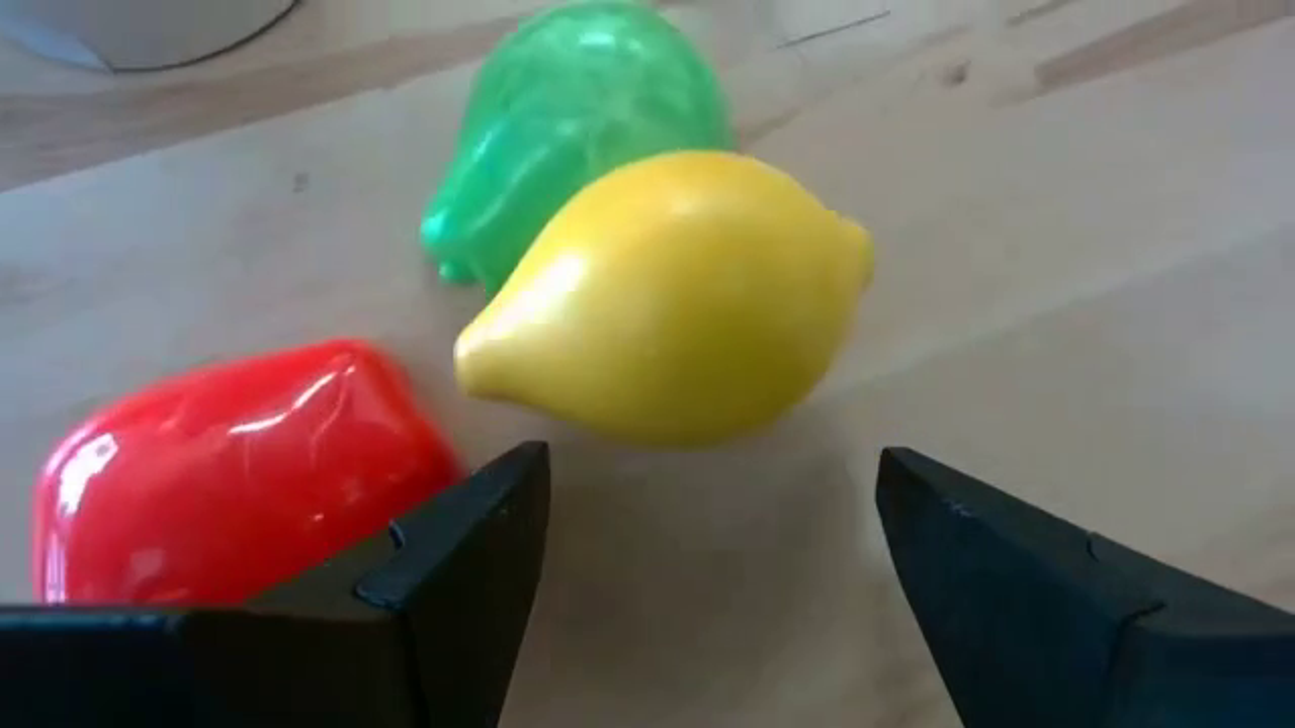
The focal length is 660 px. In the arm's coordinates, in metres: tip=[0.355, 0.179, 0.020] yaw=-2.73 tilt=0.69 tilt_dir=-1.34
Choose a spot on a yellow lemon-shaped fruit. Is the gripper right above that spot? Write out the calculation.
Yellow lemon-shaped fruit: at (668, 294)
Where the gripper would land: (703, 490)
Gap right in the picture ≈ -0.013 m
Gap up in the picture ≈ 0.018 m
Picture right, in the arm's axes = (cos(yaw), sin(yaw)) = (cos(-2.73), sin(-2.73)) = (-0.916, -0.400)
Picture up, in the arm's axes = (-sin(yaw), cos(yaw)) = (0.400, -0.916)
Move = gap right × picture right + gap up × picture up = -0.013 × (-0.916, -0.400) + 0.018 × (0.400, -0.916) = (0.019, -0.011) m
Goal = tip + move = (0.355, 0.179) + (0.019, -0.011) = (0.374, 0.168) m
Length of the move = √(0.019² + (-0.011)²) = 0.022 m
Lined up (within 0.02 m)? 0.022 ≥ 0.02, so no
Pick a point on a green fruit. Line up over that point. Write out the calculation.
Green fruit: at (577, 122)
Where the gripper would land: (703, 490)
Gap right in the picture ≈ -0.025 m
Gap up in the picture ≈ 0.058 m
Picture right, in the arm's axes = (cos(yaw), sin(yaw)) = (cos(-2.73), sin(-2.73)) = (-0.916, -0.400)
Picture up, in the arm's axes = (-sin(yaw), cos(yaw)) = (0.400, -0.916)
Move = gap right × picture right + gap up × picture up = -0.025 × (-0.916, -0.400) + 0.058 × (0.400, -0.916) = (0.046, -0.043) m
Goal = tip + move = (0.355, 0.179) + (0.046, -0.043) = (0.401, 0.136) m
Length of the move = √(0.046² + (-0.043)²) = 0.063 m
Lined up before the move (within 0.02 m)? 0.063 ≥ 0.02, so no
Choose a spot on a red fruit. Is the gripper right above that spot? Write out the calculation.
Red fruit: at (231, 466)
Where the gripper would land: (703, 490)
Gap right in the picture ≈ -0.071 m
Gap up in the picture ≈ -0.001 m
Picture right, in the arm's axes = (cos(yaw), sin(yaw)) = (cos(-2.73), sin(-2.73)) = (-0.916, -0.400)
Picture up, in the arm's axes = (-sin(yaw), cos(yaw)) = (0.400, -0.916)
Move = gap right × picture right + gap up × picture up = -0.071 × (-0.916, -0.400) + (-0.001) × (0.400, -0.916) = (0.065, 0.029) m
Goal = tip + move = (0.355, 0.179) + (0.065, 0.029) = (0.420, 0.208) m
Length of the move = √(0.065² + 0.029²) = 0.071 m
Lined up (within 0.02 m)? 0.071 ≥ 0.02, so no
